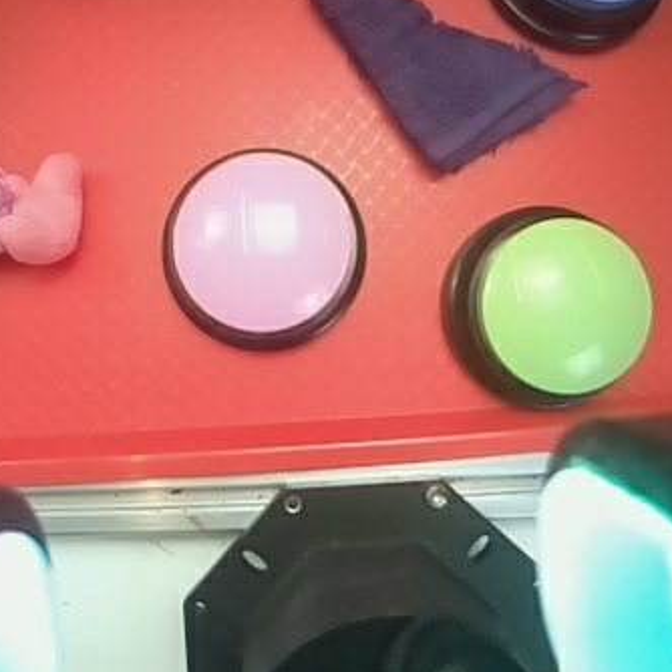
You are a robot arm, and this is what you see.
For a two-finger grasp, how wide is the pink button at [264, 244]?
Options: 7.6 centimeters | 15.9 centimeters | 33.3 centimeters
7.6 centimeters
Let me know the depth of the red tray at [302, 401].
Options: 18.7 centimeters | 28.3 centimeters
28.3 centimeters
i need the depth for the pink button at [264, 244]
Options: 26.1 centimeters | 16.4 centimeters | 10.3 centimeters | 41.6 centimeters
26.1 centimeters
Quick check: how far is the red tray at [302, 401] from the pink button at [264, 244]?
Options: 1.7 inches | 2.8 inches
2.8 inches
